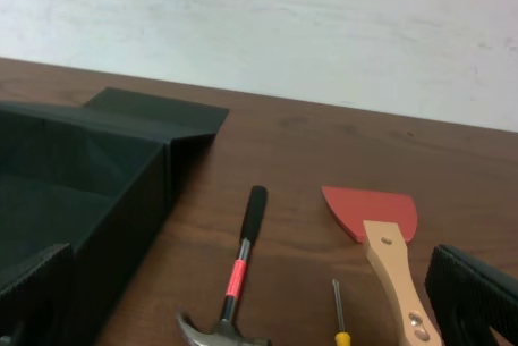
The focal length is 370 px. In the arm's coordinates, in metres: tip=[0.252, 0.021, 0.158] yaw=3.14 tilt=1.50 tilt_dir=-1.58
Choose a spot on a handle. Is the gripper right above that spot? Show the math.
Handle: at (259, 193)
Going straight down, the gripper lands: below the picture
Offset right in the picture ≈ 0.020 m
Offset up in the picture ≈ 0.247 m
Picture right, in the arm's axes = (cos(yaw), sin(yaw)) = (cos(3.14), sin(3.14)) = (-1.000, 0.002)
Picture up, in the arm's axes = (-sin(yaw), cos(yaw)) = (-0.002, -1.000)
Move = offset right × picture right + offset up × picture up = 0.020 × (-1.000, 0.002) + 0.247 × (-0.002, -1.000) = (-0.020, -0.247) m
Goal = tip + move = (0.252, 0.021) + (-0.020, -0.247) = (0.232, -0.226) m
Distance to move = √((-0.020)² + (-0.247)²) = 0.248 m
Lined up (within 0.02 m)? 0.248 ≥ 0.02, so no
